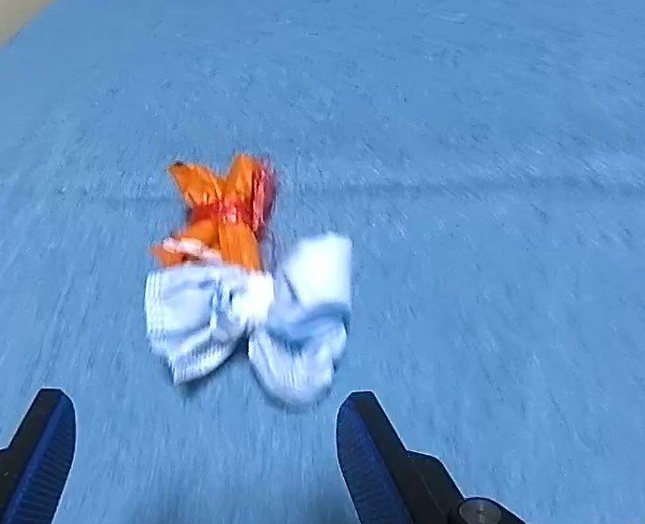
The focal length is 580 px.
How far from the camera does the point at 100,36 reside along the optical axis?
447 mm

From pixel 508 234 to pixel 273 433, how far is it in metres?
0.120

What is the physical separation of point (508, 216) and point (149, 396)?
6.67 inches

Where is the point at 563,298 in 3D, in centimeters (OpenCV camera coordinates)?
(9.0, 1.4, 20.1)

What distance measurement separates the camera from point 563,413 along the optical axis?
0.180 m

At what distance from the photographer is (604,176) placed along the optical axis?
0.724 ft

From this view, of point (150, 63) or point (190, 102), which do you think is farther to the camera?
point (150, 63)

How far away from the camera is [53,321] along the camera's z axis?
0.916 ft

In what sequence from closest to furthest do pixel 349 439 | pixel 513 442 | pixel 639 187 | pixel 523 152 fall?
pixel 349 439 → pixel 513 442 → pixel 639 187 → pixel 523 152

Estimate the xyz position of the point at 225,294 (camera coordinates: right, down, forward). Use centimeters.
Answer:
(-3.5, 1.2, 20.9)

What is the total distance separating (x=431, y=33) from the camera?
0.989ft

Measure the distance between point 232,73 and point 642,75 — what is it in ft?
0.789

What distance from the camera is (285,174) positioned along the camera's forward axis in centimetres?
28.0

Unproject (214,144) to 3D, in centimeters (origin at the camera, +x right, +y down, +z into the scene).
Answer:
(-5.9, -6.5, 31.1)

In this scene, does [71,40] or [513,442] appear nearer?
[513,442]

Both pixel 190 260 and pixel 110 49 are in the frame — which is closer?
pixel 190 260

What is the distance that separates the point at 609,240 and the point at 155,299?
17.9 cm

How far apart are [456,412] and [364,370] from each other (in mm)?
39

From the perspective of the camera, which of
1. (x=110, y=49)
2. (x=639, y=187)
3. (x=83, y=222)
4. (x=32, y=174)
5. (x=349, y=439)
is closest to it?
(x=349, y=439)

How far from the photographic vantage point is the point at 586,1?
10.92 inches

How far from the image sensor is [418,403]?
19.9cm

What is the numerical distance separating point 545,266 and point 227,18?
29.0 cm

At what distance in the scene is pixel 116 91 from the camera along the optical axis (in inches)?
15.10
